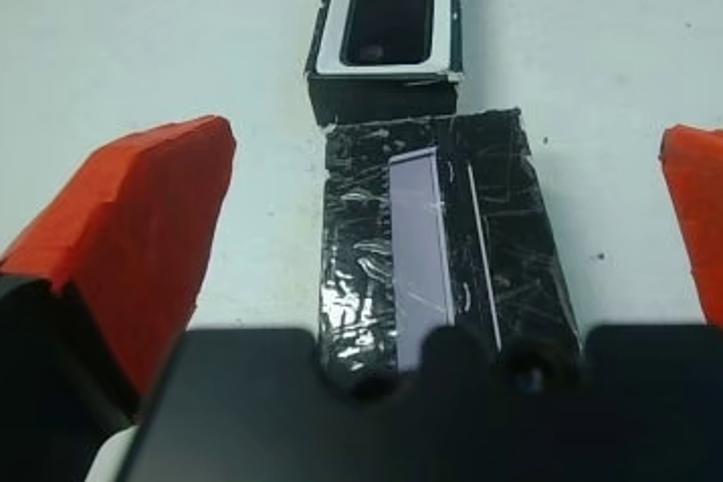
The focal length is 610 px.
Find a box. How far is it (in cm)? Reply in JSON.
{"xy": [390, 19], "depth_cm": 21.2}
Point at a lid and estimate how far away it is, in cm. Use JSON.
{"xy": [433, 253], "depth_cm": 14.6}
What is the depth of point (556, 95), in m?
0.214
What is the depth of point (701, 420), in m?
0.051
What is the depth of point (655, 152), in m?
0.195
